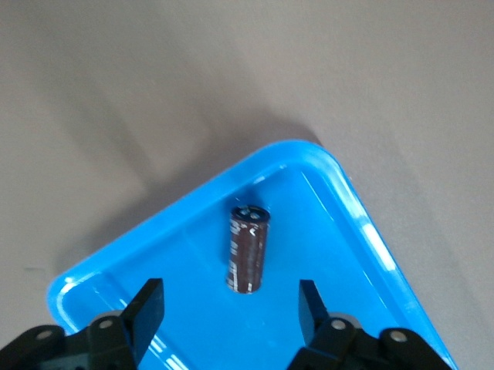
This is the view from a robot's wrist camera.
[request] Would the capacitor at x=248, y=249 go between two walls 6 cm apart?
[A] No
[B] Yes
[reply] B
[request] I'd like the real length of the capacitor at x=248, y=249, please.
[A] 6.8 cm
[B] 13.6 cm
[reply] A
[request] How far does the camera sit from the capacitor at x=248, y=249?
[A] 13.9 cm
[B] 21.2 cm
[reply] B
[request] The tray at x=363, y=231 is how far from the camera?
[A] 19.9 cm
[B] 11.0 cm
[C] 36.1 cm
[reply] A
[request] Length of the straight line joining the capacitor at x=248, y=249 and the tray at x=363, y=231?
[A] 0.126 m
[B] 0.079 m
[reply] B
